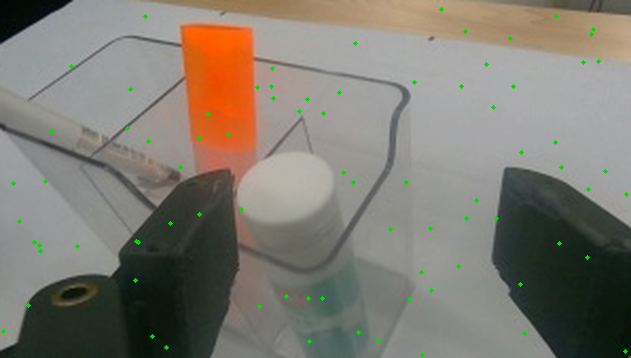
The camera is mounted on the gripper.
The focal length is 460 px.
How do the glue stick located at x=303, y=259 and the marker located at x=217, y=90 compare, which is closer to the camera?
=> The glue stick is closest.
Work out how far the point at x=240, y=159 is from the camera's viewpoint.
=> About 16.2 centimeters from the camera.
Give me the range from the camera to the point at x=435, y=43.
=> Close to 33.8 centimeters.
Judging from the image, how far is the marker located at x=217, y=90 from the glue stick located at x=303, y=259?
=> They're about 6.5 centimeters apart.
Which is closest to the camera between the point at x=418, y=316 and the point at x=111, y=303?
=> The point at x=111, y=303 is closest.
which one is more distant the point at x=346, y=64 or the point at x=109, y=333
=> The point at x=346, y=64 is further.
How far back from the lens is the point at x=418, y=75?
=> About 31.5 centimeters from the camera.
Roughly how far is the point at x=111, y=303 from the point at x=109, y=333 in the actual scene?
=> Close to 0.7 centimeters.
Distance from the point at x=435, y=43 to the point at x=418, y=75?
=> Around 4.1 centimeters.
